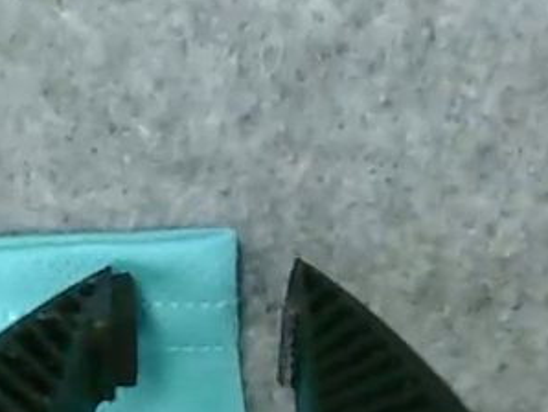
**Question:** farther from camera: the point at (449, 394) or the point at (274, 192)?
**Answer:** the point at (274, 192)

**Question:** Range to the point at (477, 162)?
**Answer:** 13.6cm

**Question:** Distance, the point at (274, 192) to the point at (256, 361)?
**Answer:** 2.9cm

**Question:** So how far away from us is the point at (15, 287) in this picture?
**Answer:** 13.7cm

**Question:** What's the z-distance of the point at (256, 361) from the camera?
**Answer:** 14.2cm

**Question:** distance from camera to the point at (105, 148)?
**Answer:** 14.0cm

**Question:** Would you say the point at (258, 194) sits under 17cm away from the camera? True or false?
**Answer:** true

